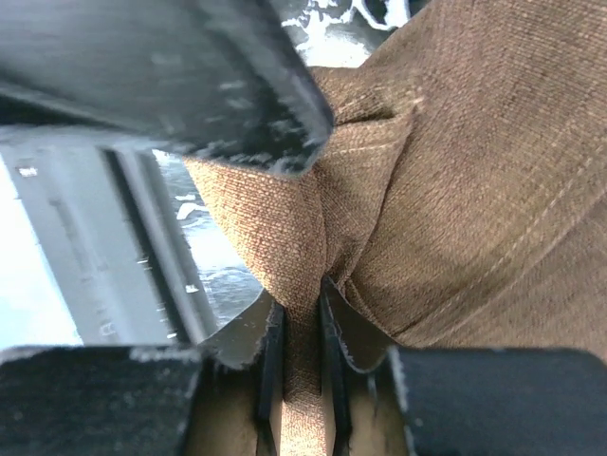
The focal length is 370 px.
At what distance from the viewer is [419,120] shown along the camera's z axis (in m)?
0.111

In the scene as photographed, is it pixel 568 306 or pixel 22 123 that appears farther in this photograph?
pixel 568 306

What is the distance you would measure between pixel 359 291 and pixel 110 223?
16.3 cm

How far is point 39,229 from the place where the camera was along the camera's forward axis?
0.871 ft

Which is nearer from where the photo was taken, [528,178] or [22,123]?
[22,123]

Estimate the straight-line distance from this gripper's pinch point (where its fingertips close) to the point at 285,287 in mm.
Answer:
42

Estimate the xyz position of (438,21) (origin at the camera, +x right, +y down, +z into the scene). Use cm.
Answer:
(3.7, -5.9, 10.3)

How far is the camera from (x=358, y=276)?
0.136 metres

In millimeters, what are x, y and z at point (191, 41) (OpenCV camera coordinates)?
(-12, -20, 38)

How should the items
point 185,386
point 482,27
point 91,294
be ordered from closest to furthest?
point 185,386 < point 482,27 < point 91,294

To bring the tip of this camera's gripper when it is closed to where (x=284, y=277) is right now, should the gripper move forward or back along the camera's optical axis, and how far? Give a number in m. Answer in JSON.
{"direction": "back", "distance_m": 0.042}

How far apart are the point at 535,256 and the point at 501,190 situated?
0.023 m

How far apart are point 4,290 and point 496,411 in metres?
0.432

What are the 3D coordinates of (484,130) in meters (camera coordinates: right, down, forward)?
(0.052, -0.030, 0.109)

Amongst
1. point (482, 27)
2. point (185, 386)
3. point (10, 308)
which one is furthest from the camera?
point (10, 308)

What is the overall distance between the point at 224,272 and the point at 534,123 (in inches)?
5.60

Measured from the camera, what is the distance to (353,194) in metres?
0.118

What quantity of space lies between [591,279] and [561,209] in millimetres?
24

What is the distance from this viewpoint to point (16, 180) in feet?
0.852

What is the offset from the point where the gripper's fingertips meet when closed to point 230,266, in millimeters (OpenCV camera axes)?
(-35, -3, 32)

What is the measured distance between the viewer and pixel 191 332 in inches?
8.84

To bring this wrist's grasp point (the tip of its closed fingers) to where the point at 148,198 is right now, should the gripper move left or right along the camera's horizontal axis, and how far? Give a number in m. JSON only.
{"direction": "left", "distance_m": 0.085}

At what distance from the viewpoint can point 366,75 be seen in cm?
11.0

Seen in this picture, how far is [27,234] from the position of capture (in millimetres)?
280

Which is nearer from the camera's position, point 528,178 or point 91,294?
point 528,178

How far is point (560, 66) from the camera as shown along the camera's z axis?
0.318 feet

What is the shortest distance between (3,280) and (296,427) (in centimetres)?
35.0
